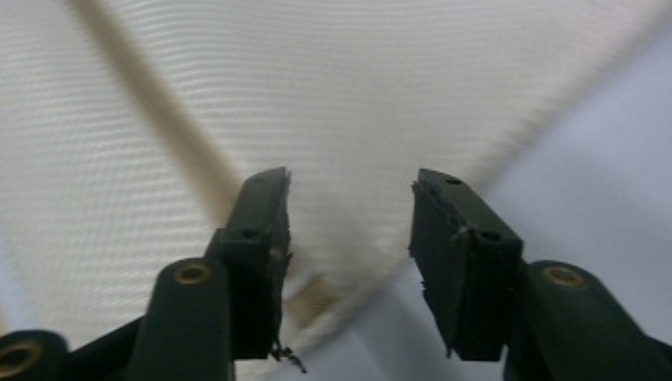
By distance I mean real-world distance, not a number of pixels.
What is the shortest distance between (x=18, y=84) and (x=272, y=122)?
0.12 meters

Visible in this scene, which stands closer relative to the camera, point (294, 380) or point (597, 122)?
point (294, 380)

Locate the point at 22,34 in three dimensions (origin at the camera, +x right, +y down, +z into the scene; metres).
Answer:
(-0.151, -0.075, 0.196)

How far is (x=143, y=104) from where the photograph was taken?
0.568 feet

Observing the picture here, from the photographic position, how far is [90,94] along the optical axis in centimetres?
17.8

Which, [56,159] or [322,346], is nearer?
[322,346]

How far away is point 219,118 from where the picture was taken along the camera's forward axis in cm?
16.7

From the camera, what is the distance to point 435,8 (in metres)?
0.18

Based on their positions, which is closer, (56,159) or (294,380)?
(294,380)

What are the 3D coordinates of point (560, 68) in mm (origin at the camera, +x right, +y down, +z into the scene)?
(81, -45, 161)

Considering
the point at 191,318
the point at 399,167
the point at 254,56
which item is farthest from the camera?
the point at 254,56

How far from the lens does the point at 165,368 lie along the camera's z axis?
0.05m

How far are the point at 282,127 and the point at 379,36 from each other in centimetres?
5.5

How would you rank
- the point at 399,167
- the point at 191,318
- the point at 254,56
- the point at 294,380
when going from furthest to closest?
the point at 254,56, the point at 399,167, the point at 294,380, the point at 191,318

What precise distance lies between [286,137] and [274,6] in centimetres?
6.5

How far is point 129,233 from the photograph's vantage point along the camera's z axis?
0.501ft

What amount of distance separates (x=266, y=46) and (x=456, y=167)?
0.09 meters

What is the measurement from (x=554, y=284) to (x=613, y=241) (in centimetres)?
8.9

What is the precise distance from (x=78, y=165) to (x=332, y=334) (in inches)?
4.71

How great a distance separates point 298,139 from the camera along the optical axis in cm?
16.1

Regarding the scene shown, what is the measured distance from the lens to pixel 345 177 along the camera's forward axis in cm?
15.4

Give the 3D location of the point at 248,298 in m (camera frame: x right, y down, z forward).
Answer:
(-0.015, 0.019, 0.075)

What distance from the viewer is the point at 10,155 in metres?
0.17
